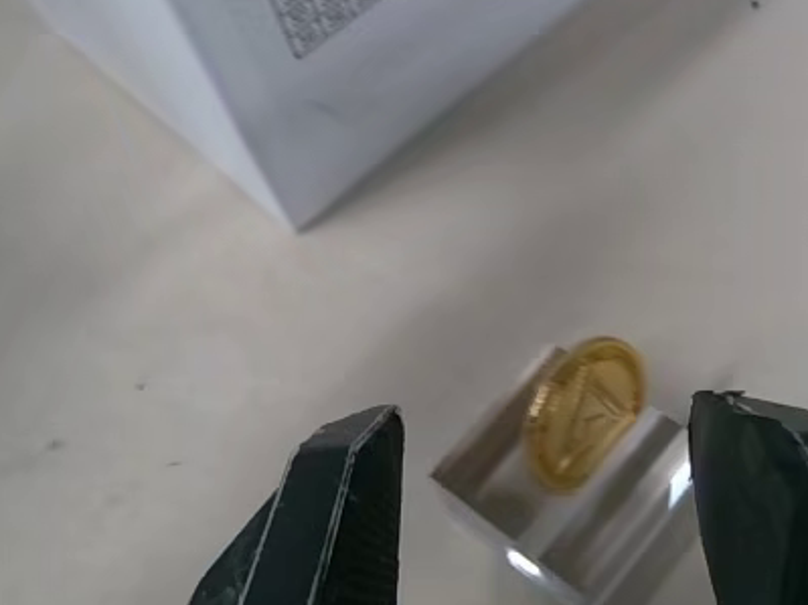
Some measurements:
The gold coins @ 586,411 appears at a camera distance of 0.125 m.
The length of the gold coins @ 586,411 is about 0.025 m.
